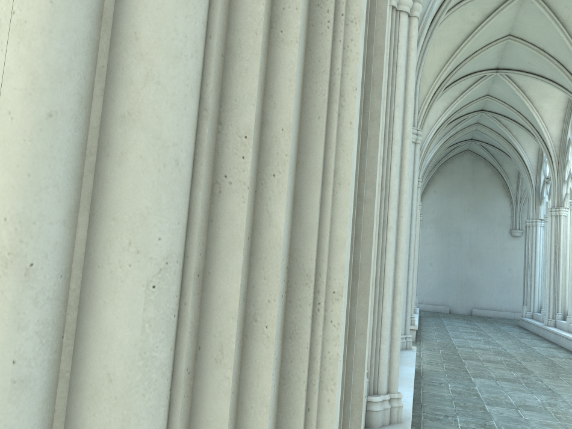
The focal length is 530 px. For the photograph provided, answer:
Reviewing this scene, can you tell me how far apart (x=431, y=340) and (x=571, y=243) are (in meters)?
5.43

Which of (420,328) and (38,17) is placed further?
(420,328)

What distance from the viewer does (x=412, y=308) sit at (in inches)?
523

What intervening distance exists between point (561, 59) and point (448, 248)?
1361 centimetres

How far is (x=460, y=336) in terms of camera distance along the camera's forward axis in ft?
49.4

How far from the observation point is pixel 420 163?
18.2 meters

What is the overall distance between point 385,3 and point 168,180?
0.81 metres

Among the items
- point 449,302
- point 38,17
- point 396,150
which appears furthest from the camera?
point 449,302

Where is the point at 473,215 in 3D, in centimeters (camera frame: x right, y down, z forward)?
(887, 3, 2524)

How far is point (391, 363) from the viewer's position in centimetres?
440

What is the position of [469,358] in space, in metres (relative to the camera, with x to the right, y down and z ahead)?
(3.73, 2.92, 10.85)

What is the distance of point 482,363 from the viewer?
10259 mm

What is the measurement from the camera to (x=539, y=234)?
20.0 meters

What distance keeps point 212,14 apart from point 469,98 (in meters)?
18.2

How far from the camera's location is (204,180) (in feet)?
2.28

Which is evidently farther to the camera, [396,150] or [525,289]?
[525,289]

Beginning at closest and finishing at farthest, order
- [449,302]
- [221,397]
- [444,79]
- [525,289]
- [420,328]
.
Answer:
[221,397] < [444,79] < [420,328] < [525,289] < [449,302]

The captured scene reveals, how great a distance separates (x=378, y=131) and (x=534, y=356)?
40.9ft

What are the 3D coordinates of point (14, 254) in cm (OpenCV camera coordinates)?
(-29, 4, 57)

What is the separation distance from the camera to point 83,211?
25.2 inches

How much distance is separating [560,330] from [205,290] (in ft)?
56.4

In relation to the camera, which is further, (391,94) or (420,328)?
(420,328)

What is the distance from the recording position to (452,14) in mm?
10026
